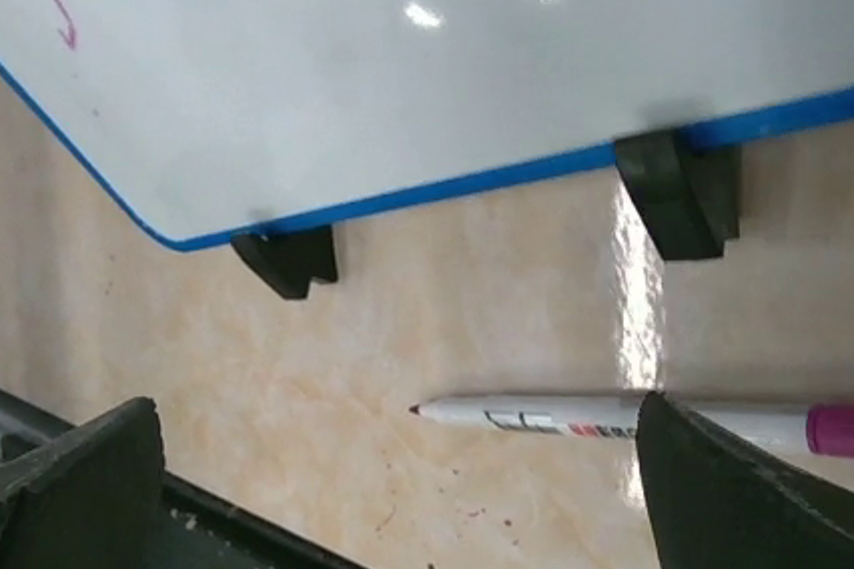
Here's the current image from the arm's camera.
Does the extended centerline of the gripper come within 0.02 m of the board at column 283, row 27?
Nope
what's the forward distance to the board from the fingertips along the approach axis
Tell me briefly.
Around 0.09 m forward.
